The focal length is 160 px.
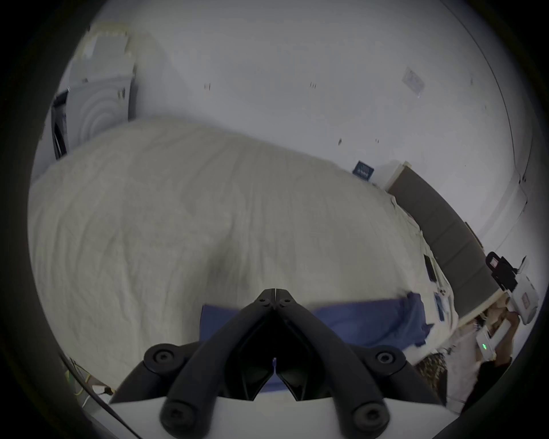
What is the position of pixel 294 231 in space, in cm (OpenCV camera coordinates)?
(5.2, 3.0, 41.4)

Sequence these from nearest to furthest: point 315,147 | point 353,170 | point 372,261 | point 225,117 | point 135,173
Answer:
point 135,173
point 372,261
point 225,117
point 315,147
point 353,170

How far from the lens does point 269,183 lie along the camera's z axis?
1.771 feet

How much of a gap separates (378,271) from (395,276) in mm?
97

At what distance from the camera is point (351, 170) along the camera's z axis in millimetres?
1151

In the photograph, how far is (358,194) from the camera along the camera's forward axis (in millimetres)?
809

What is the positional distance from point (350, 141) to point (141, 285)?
130.1cm

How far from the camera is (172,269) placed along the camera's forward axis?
239 millimetres

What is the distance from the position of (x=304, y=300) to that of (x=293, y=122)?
102.8 centimetres

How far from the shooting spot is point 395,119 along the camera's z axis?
0.831 meters

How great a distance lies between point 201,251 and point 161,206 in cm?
15.4

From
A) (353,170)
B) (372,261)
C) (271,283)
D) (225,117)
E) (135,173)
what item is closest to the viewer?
(271,283)

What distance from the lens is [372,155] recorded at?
1.056 meters

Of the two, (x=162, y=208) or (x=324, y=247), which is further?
(x=324, y=247)

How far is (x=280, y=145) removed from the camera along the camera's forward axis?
1.043 m

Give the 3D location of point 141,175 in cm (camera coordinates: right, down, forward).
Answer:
(-38.6, -12.8, 35.2)

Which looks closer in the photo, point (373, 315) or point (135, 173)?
point (373, 315)

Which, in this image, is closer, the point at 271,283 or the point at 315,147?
the point at 271,283

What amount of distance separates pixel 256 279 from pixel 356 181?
0.975 m

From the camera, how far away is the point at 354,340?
24.4 centimetres

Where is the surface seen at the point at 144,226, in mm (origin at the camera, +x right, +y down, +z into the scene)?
(-271, 14, 265)

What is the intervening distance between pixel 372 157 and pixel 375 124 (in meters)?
0.270

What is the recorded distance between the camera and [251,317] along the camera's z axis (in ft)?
0.243
